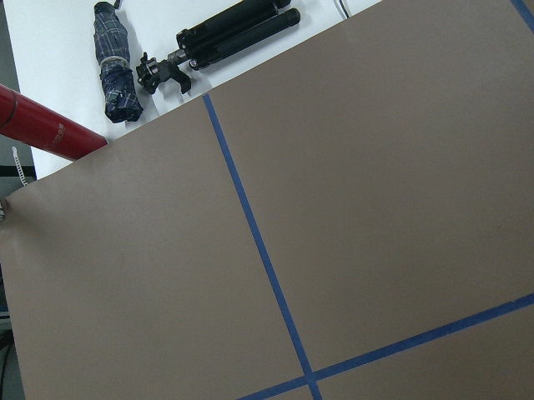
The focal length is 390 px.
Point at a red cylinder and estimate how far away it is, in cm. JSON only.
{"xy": [42, 129], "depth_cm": 57.4}
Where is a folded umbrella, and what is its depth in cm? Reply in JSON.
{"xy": [115, 62], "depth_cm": 68.4}
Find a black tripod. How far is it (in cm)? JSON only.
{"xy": [225, 33], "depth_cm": 63.6}
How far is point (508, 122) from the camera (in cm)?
44.1
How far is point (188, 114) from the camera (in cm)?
56.0
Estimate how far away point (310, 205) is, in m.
0.49
